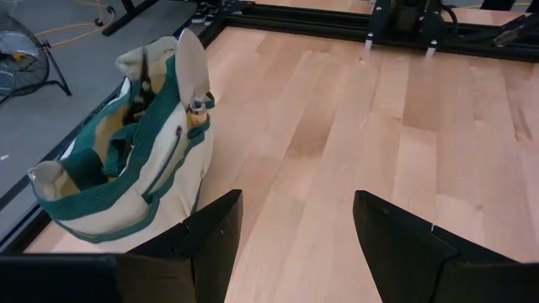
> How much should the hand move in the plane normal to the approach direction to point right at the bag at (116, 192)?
Left by 4.6 inches, down by 1.3 inches
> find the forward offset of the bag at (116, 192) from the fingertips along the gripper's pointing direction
2.8 inches
